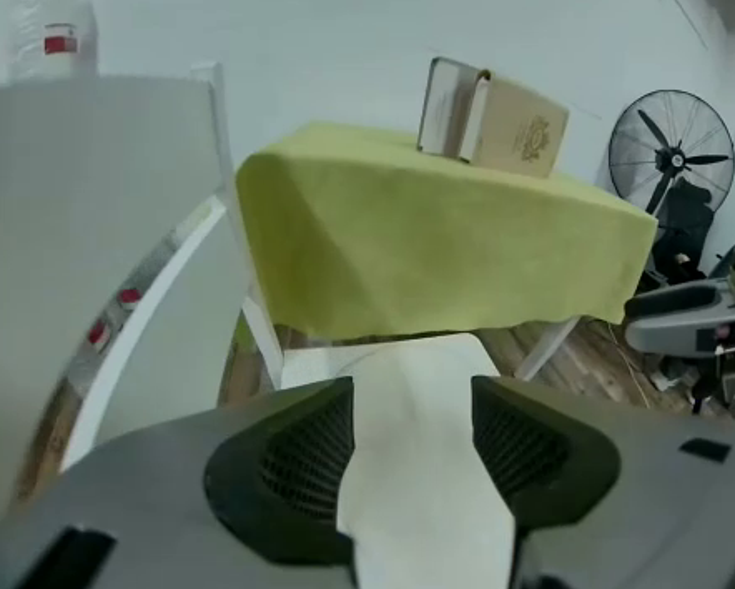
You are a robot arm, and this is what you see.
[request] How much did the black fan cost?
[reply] The photo can't show what the fan cost.
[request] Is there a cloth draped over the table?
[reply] Yes, a yellow-green one.
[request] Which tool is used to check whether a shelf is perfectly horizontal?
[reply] A spirit level
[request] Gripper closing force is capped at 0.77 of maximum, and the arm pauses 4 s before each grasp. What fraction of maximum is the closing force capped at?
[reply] 0.77 of maximum
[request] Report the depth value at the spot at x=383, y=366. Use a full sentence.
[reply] The spot at x=383, y=366 appears at a camera distance of 17.8 in.
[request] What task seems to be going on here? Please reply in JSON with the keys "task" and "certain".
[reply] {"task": "possibly approaching a cloth-covered table to handle the book-like object on it", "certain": false}
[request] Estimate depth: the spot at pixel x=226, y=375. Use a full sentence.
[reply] The spot at pixel x=226, y=375 appears at a camera distance of 36.8 in.
